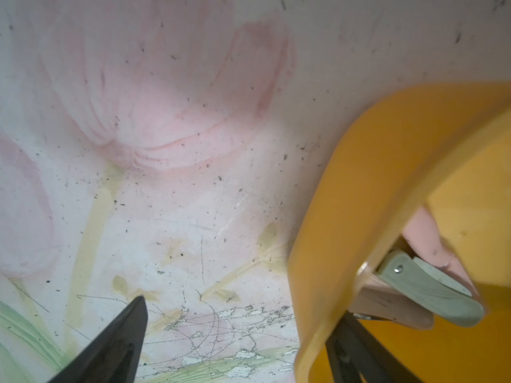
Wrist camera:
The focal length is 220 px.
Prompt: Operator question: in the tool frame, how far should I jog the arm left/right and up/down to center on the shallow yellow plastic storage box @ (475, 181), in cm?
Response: Right: 14.0 cm; up: 3.5 cm.

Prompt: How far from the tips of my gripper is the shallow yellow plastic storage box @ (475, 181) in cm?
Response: 15.3 cm.

